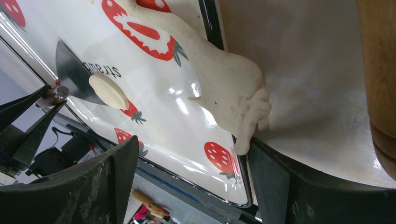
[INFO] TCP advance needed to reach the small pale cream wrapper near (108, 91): 8.0 cm
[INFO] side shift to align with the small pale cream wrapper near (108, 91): 9.4 cm left
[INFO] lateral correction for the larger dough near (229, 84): Right
